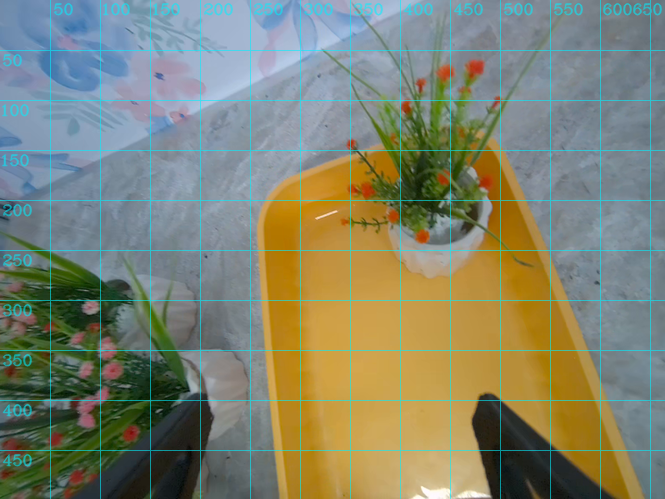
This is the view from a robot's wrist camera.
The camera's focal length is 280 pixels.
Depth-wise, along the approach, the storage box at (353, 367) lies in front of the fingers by 6.0 inches.
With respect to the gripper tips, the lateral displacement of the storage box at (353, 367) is 0.2 inches to the right.
